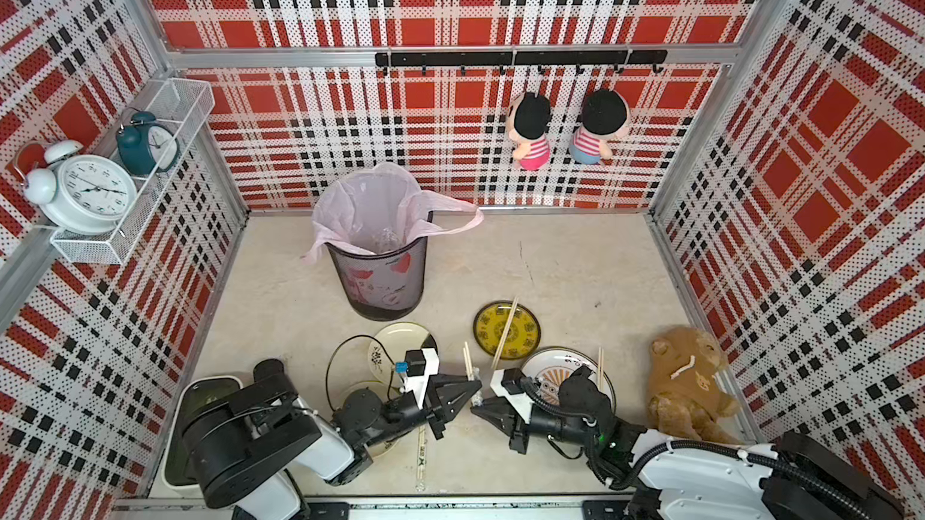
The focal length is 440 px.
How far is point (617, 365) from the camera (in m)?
0.94
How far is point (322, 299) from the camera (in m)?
1.06
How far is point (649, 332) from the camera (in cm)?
100.3
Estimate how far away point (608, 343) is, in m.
0.97
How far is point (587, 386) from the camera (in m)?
0.64
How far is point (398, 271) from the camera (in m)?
0.89
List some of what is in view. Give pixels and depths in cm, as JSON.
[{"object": "yellow patterned plate", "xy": [523, 337], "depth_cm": 98.2}, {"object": "pink plastic bin liner", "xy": [382, 207], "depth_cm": 96.0}, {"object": "black mesh trash bin", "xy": [379, 286], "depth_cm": 88.8}, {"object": "brown teddy bear", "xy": [686, 399], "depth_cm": 79.6}]
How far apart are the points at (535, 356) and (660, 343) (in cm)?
24.1
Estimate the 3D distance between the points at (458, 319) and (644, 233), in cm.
58.8
